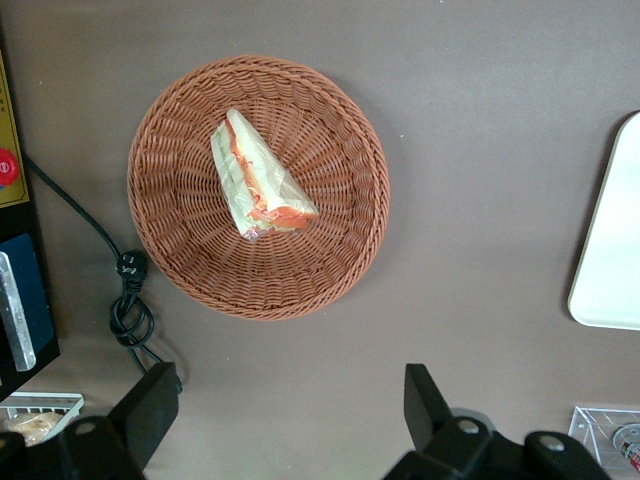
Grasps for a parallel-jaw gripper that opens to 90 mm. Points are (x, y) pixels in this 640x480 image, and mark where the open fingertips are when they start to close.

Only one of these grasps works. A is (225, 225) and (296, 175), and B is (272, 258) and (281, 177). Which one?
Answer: A

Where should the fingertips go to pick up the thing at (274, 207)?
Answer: [[216, 208], [287, 165]]

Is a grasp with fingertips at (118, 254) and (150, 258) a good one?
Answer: No

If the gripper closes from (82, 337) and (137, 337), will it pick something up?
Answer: No

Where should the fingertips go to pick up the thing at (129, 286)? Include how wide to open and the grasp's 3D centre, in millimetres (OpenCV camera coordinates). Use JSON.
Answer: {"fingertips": [[119, 288], [162, 330]], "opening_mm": 81, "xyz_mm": [-251, 90, 536]}

